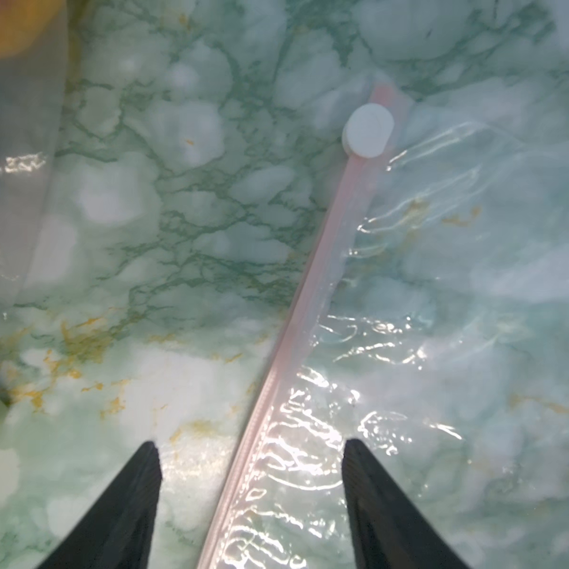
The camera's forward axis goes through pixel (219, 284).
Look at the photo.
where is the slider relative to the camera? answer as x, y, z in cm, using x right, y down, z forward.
(4.5, -4.9, 11.4)
